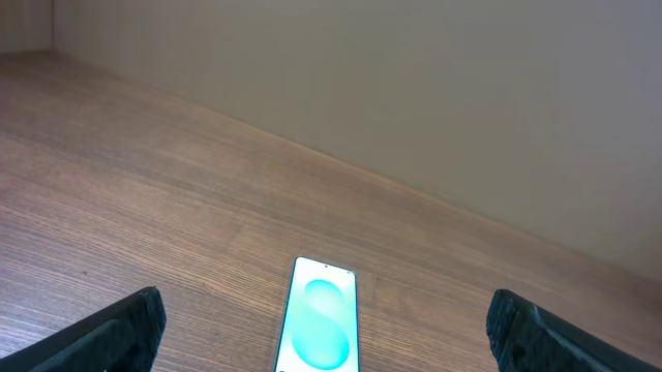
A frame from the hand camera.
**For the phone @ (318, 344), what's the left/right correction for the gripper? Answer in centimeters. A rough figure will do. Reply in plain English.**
In the left-right direction, the phone is displaced from the claw by 1 centimetre left.

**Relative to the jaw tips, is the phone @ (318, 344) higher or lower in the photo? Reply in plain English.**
The phone @ (318, 344) is lower in the photo.

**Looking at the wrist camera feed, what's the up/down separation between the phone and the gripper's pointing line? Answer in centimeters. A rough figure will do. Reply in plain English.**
In the tool frame, the up-or-down offset from the tool line to the phone is 17 centimetres down.

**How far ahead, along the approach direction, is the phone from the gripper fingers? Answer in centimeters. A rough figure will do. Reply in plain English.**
The along-axis distance from the fingertips to the phone works out to 12 centimetres.

